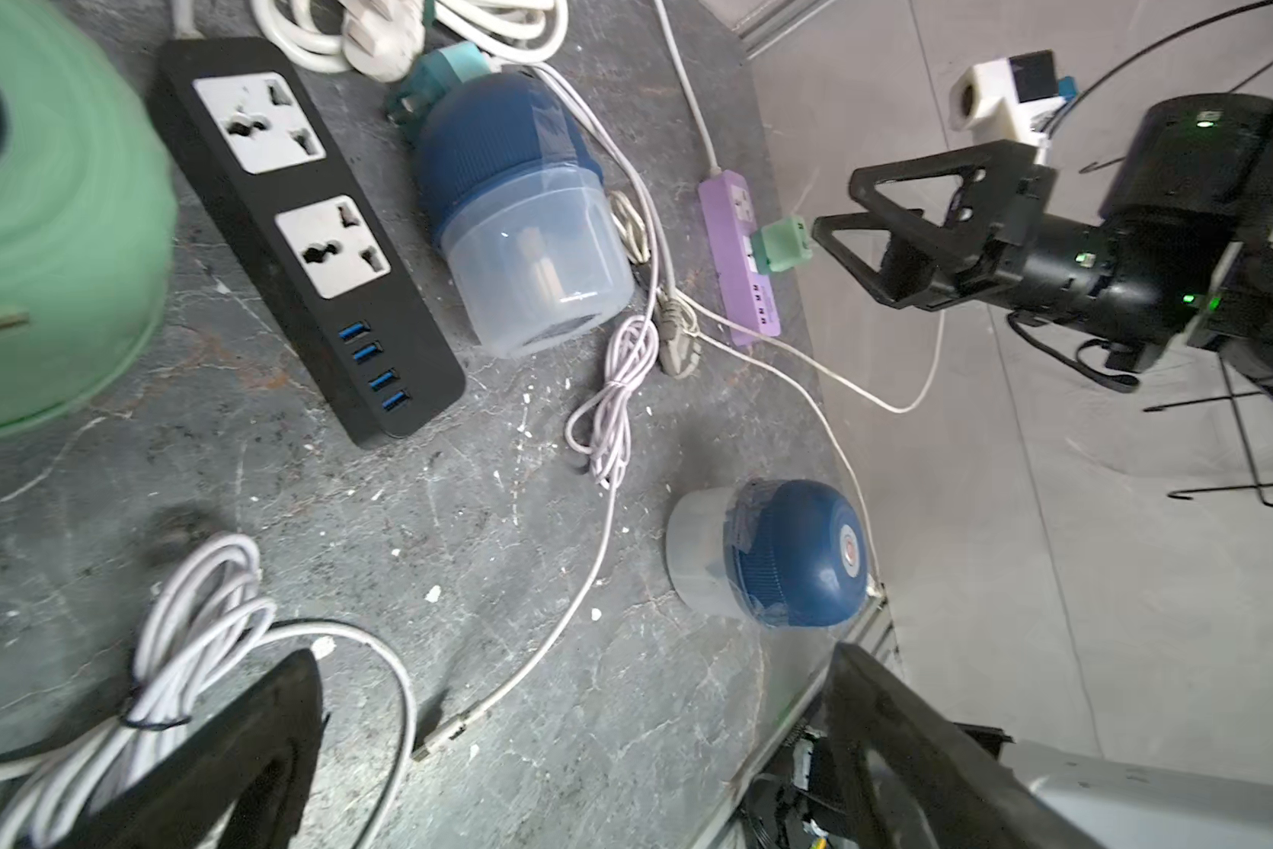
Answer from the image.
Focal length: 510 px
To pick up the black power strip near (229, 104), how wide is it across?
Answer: 5.5 cm
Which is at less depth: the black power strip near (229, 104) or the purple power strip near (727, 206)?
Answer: The black power strip
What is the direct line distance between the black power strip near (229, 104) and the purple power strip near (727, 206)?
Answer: 41.4 cm
